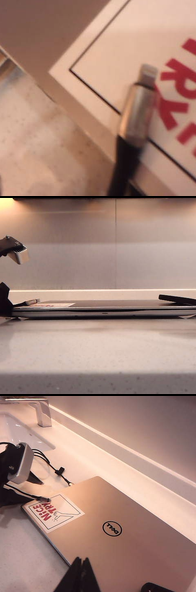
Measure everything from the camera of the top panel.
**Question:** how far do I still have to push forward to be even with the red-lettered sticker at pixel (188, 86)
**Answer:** 2.0 centimeters

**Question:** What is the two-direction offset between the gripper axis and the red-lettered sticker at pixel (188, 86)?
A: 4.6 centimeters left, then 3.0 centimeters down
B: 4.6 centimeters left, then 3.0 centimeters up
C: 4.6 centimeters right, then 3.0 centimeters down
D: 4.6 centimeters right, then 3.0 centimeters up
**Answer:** D

